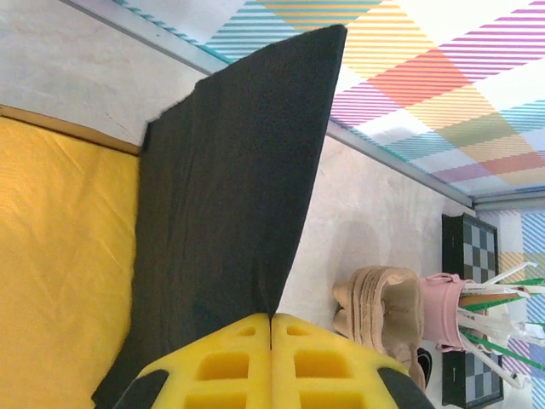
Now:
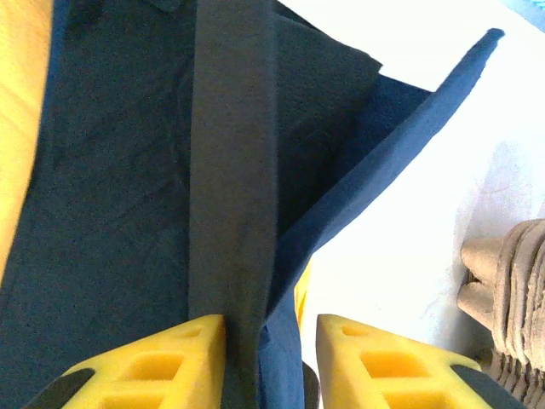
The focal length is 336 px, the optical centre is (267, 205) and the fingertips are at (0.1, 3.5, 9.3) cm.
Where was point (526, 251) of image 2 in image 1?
[359, 283]
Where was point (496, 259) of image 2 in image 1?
[346, 290]
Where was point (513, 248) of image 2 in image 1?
[353, 282]
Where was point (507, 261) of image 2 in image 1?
[351, 290]
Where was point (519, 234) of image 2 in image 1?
[357, 274]
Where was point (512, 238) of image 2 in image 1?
[353, 277]
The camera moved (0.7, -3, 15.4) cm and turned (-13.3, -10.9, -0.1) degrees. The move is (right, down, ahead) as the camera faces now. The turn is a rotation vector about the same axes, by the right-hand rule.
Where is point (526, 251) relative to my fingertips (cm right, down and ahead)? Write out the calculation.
Match in image 1: (359, 283)
Lens distortion: small
Corrected for the turn = (359, 283) rotated by (13.3, 10.9, 0.1) degrees = (429, 206)
Shift in x = 429 - 526 = -97 px
Pixels from centre = 429 - 267 = 162 px
Depth = (focal length * move right - pixels from centre * move ahead) / shift = (336 * 0.7 - 162 * 15.4) / (-97) = (235.2 - 2494.8) / (-97) = -2259.6 / (-97) = 23.3 cm
Right of the camera: about 18.2 cm
Down from the camera: about 3.3 cm
From the fingertips = (right, down, depth) - fingertips = (18.2, 3.3, 23.3) - (0.1, 3.5, 9.3) = (18.1, -0.2, 14.0) cm
Is that point where the fingertips would close? no
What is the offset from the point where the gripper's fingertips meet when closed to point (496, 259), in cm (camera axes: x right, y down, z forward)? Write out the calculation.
Match in image 1: (346, 290)
Lens distortion: small
Corrected for the turn = (346, 290) rotated by (13.3, 10.9, 0.1) degrees = (414, 213)
Shift in x = 414 - 496 = -82 px
Pixels from centre = 414 - 267 = 147 px
Depth = (focal length * move right - pixels from centre * move ahead) / shift = (336 * 0.7 - 147 * 15.4) / (-82) = (235.2 - 2263.8) / (-82) = -2028.6 / (-82) = 24.7 cm
Right of the camera: about 17.1 cm
Down from the camera: about 4.0 cm
From the fingertips = (right, down, depth) - fingertips = (17.1, 4.0, 24.7) - (0.1, 3.5, 9.3) = (17.0, 0.5, 15.4) cm
Is that point where the fingertips would close? no
